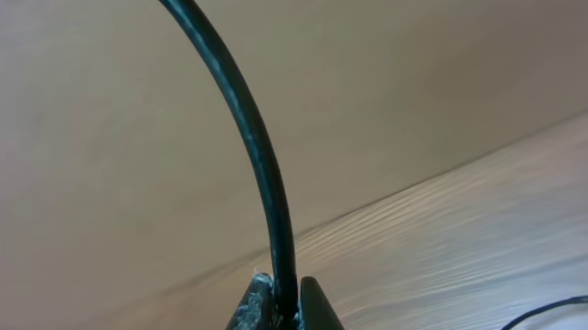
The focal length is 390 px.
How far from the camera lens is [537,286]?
0.45 metres

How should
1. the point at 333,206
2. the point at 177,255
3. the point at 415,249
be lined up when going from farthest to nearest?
the point at 177,255, the point at 333,206, the point at 415,249

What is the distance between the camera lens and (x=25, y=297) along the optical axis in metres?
0.80

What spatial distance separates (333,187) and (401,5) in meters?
0.29

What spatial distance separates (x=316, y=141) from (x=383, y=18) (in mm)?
181

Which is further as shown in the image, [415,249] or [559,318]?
[415,249]

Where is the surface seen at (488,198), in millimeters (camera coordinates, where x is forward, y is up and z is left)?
(530, -46, -267)

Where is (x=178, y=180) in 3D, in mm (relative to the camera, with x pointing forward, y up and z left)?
(543, -21, 161)

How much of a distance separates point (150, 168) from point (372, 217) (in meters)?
0.34

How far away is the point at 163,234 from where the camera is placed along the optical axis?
65.0 cm

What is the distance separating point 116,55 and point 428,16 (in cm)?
31.0

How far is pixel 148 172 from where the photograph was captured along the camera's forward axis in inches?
20.59

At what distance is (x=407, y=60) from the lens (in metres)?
0.41

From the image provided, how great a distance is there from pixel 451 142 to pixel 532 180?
114 mm

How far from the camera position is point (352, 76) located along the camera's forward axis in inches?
16.75

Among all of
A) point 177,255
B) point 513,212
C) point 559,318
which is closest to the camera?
point 559,318

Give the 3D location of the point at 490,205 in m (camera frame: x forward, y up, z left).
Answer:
(0.523, -0.055, -0.267)

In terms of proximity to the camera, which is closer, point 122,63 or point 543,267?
point 122,63

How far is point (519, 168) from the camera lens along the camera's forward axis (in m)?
0.52

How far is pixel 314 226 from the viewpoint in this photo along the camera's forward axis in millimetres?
669

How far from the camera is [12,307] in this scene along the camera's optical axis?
83.3 cm

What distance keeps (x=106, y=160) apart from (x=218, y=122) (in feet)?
0.53
